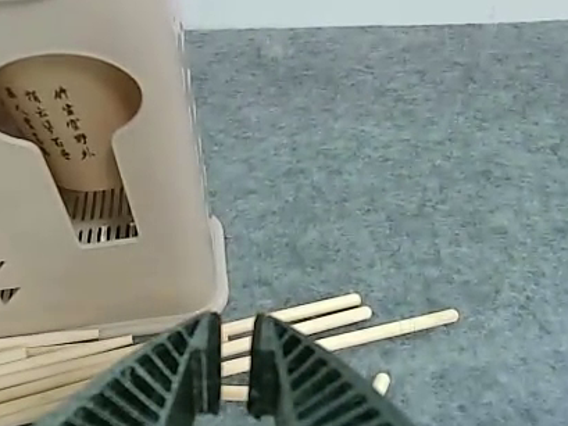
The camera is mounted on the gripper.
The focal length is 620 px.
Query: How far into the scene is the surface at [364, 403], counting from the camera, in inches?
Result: roughly 4.0 inches
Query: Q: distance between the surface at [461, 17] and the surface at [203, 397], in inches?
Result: roughly 15.5 inches
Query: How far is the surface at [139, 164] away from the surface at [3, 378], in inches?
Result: roughly 4.2 inches
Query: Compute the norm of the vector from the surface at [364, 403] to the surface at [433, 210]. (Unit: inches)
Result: roughly 8.6 inches
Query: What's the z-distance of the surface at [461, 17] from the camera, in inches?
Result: roughly 17.5 inches
